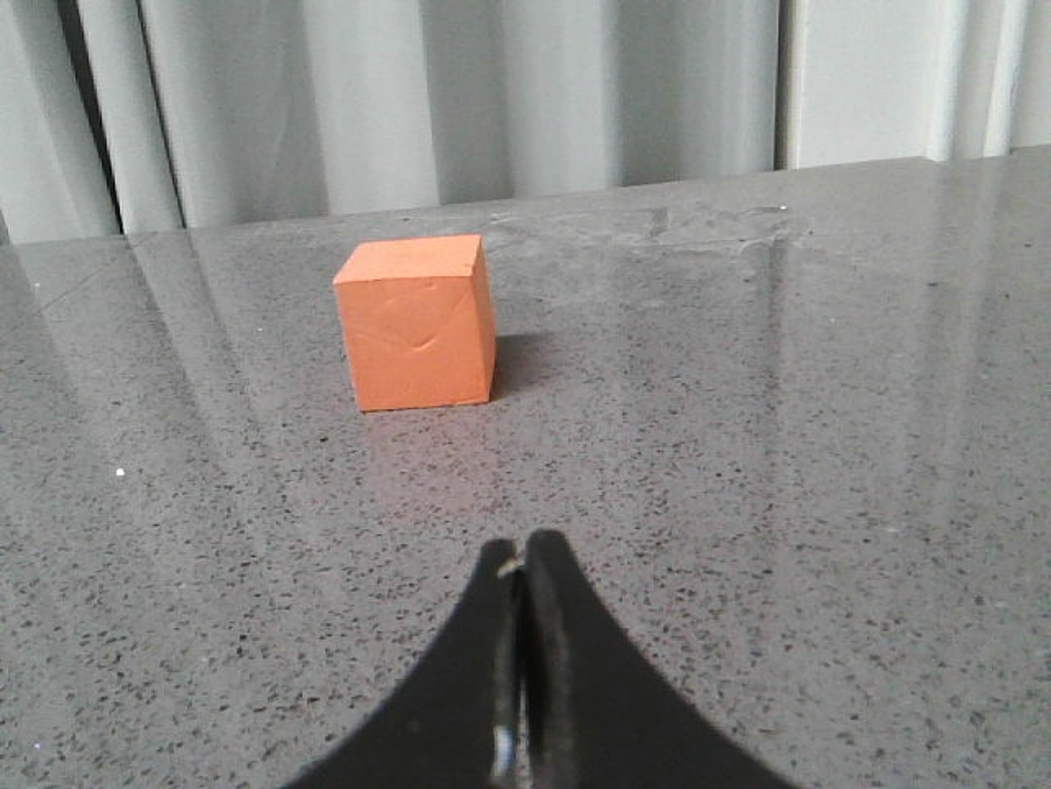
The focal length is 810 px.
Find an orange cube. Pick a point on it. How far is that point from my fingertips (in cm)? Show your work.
Where the fingertips would meet: at (541, 597), depth ≈ 11.7 cm
Orange cube: at (414, 303), depth ≈ 34.2 cm
Ahead = object depth - fingertip depth = 34.2 - 11.7 = 22.5 cm
Right of the fingertips ≈ -4.8 cm
Down from the fingertips ≈ -6.2 cm
Distance = √(ahead² + right² + down²) = √(22.5² + (-4.8)² + (-6.2)²) = 23.8 cm
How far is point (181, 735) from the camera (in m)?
0.208
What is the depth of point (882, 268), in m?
0.468
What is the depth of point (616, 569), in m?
0.249
